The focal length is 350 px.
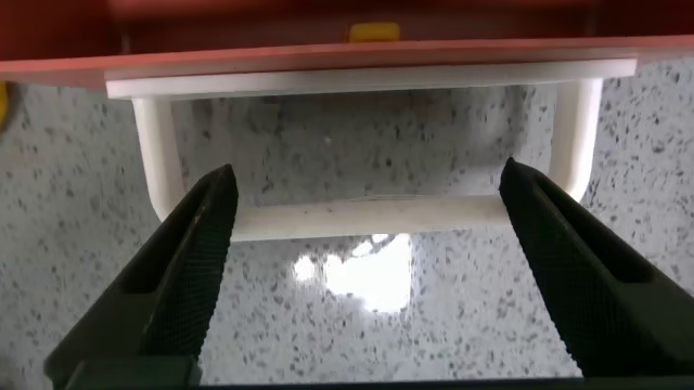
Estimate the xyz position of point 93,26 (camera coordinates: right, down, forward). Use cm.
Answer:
(-8.7, -5.9, 12.2)

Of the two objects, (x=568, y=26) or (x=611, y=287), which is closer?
(x=611, y=287)

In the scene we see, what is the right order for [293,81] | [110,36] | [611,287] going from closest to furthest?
[611,287]
[293,81]
[110,36]

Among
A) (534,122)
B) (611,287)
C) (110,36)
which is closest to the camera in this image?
(611,287)

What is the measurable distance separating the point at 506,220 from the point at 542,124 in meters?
0.057

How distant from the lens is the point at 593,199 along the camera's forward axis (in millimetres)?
160

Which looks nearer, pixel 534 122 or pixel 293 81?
pixel 293 81

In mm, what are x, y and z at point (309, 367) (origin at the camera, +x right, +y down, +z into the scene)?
(-15, 88, 176)

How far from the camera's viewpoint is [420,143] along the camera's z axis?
6.03 inches

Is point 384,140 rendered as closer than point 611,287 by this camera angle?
No

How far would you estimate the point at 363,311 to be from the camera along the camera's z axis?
17.0 centimetres

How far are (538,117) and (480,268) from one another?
0.239 feet

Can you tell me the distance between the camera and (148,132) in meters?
0.121

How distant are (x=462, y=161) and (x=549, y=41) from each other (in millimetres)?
79

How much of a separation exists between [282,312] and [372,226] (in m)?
0.075

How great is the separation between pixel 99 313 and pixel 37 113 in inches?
5.11

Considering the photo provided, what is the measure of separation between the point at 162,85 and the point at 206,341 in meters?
0.128

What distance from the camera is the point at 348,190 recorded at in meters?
0.157

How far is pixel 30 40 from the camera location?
0.098 m

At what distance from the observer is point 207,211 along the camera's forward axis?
0.091m

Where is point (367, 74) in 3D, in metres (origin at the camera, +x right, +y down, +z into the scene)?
(0.008, -0.034, 0.099)

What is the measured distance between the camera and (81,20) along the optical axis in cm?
11.8

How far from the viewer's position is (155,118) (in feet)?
0.398
